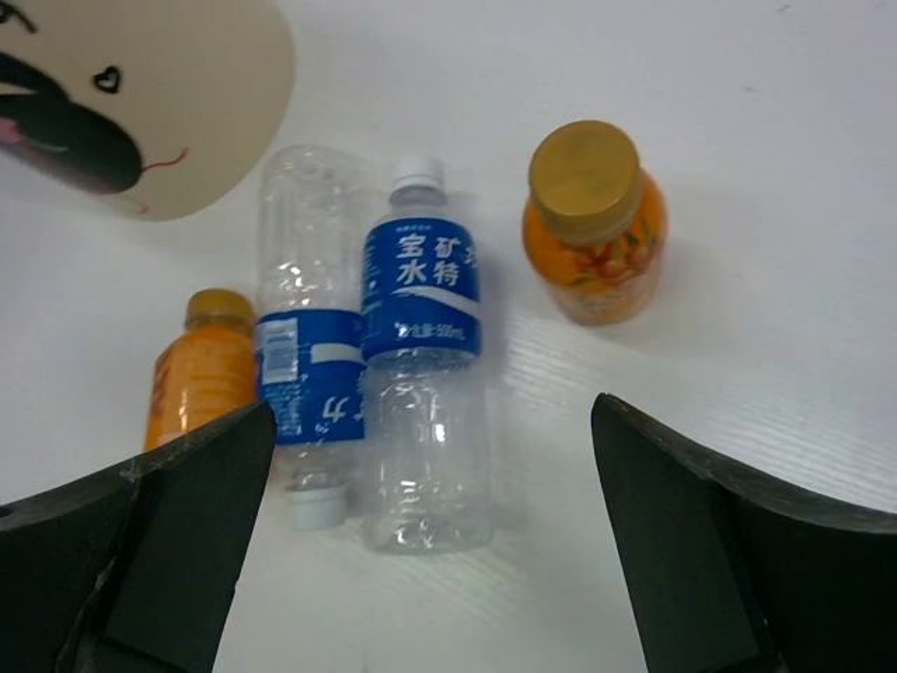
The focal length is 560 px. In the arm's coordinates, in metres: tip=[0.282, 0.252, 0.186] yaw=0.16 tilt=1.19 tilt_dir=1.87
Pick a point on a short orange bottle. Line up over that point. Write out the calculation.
Short orange bottle: at (203, 379)
Where the gripper would land: (539, 459)
Gap right in the image ≈ -0.167 m
Gap up in the image ≈ 0.042 m
Image right, in the arm's axes = (cos(yaw), sin(yaw)) = (cos(0.16), sin(0.16)) = (0.987, 0.159)
Image up, in the arm's axes = (-sin(yaw), cos(yaw)) = (-0.159, 0.987)
Move = gap right · image right + gap up · image up = -0.167 · (0.987, 0.159) + 0.042 · (-0.159, 0.987) = (-0.172, 0.015) m
Goal = tip + move = (0.282, 0.252) + (-0.172, 0.015) = (0.110, 0.267) m
Distance to move = √((-0.172)² + 0.015²) = 0.173 m
Lined up before the move (within 0.02 m)? 0.173 ≥ 0.02, so no
